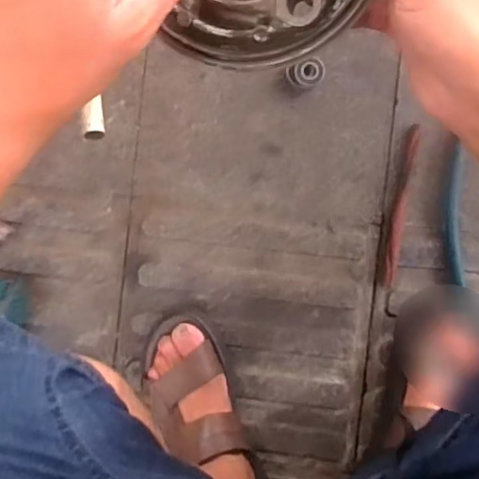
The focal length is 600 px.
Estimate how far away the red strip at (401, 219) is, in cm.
70.3
